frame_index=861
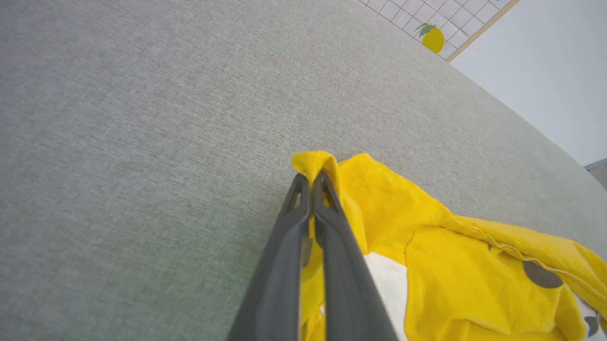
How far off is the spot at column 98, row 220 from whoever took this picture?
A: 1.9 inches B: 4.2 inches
B
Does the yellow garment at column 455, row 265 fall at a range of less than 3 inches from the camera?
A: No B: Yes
A
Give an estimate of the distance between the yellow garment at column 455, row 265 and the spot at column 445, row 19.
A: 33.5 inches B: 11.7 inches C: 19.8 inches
A
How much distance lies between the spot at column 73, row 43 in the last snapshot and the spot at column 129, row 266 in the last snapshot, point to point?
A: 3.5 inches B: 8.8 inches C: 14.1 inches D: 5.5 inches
D
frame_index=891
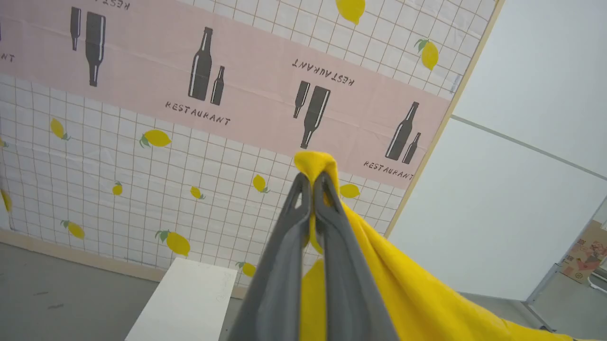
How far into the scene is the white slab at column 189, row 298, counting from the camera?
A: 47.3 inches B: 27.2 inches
B
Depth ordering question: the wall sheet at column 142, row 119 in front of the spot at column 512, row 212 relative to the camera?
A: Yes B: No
A
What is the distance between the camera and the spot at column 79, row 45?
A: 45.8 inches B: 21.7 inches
B
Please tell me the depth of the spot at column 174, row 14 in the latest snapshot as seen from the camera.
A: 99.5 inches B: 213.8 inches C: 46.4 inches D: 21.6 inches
D
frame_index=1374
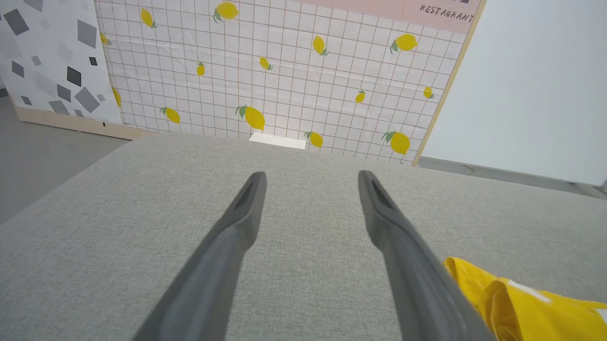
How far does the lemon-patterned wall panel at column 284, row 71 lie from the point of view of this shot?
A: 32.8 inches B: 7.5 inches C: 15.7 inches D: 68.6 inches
A
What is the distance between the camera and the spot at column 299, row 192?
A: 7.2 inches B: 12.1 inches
B
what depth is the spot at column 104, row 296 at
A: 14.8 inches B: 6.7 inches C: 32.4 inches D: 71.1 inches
B
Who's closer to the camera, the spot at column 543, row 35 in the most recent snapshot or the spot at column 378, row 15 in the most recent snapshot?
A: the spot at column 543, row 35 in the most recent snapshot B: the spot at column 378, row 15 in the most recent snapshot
B
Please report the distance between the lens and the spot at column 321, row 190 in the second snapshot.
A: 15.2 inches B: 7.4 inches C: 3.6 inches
C
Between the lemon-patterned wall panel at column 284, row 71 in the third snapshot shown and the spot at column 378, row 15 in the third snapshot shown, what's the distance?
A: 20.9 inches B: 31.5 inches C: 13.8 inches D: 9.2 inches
C
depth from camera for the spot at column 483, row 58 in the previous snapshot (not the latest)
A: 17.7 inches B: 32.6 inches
B
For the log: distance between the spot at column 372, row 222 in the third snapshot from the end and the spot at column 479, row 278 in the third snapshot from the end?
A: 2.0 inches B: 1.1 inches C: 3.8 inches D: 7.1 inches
C
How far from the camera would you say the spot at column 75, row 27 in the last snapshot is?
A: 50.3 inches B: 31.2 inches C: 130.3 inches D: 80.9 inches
B
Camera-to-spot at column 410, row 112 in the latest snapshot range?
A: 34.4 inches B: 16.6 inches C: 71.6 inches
A
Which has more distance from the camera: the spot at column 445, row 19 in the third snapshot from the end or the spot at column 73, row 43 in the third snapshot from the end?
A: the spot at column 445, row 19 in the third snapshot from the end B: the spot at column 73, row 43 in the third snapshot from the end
A
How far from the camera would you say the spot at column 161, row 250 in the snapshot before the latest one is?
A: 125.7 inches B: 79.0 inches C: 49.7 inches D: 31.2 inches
D
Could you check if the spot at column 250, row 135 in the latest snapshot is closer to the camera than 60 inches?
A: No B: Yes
B
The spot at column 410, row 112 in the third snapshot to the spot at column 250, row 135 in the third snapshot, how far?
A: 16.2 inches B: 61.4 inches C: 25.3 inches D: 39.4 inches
C
